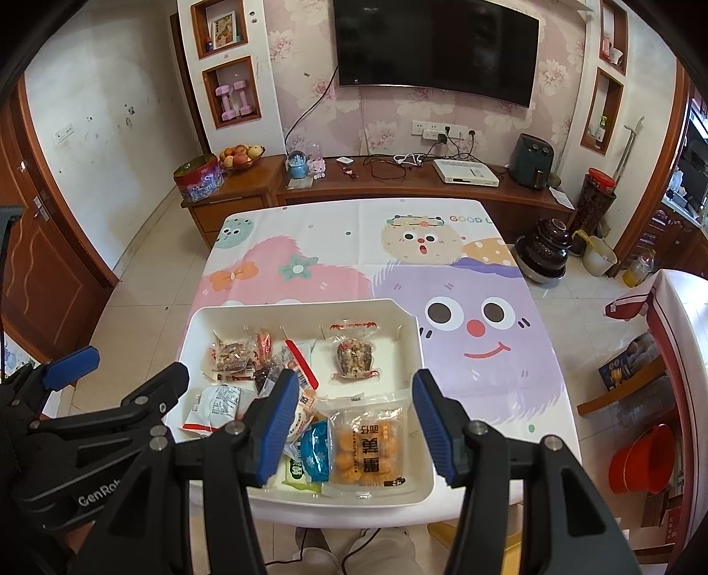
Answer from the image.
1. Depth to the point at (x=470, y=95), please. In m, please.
1.071 m
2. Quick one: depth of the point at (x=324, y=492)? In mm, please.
245 mm
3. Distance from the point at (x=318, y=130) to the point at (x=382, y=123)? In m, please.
0.368 m
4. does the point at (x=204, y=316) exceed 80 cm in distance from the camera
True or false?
false
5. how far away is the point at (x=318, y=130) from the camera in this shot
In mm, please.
1321 mm
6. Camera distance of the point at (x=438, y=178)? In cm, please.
126.9 cm
